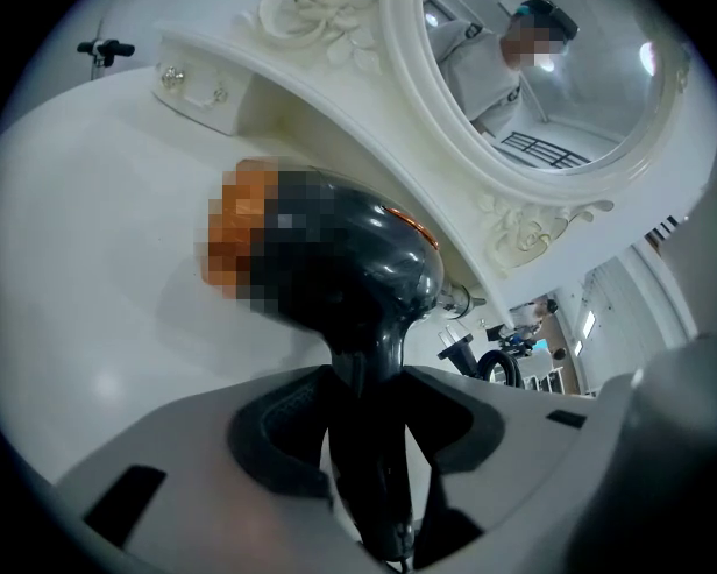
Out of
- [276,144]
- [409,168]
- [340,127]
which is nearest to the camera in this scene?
[340,127]

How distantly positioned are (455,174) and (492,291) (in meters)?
0.188

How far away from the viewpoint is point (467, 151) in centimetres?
17.6

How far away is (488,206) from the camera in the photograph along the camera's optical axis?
0.238 m

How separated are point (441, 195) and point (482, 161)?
3.13 inches

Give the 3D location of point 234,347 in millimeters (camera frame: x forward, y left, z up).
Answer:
(90, 73, -36)

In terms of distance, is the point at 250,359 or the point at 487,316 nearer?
the point at 250,359

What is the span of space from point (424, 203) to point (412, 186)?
21 mm

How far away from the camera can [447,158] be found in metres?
0.196

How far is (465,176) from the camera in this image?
0.686 ft

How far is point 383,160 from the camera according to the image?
13.6 centimetres

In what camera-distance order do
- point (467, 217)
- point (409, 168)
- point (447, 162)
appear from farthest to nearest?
point (467, 217) → point (447, 162) → point (409, 168)

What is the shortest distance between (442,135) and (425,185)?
0.322ft

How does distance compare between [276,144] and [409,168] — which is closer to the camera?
[409,168]

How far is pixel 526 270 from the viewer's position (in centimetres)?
32.7

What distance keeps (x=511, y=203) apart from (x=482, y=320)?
21.9cm

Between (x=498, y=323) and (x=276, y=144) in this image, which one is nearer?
(x=276, y=144)

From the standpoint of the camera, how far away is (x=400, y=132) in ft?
0.603

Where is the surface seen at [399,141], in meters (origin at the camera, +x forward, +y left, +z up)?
(0.194, -0.055, 0.199)

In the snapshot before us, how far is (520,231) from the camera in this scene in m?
0.245

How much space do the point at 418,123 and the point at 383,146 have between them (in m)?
0.110

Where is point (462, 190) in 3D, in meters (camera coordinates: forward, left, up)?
(0.229, -0.164, 0.152)

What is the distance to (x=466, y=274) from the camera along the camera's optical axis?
0.236m
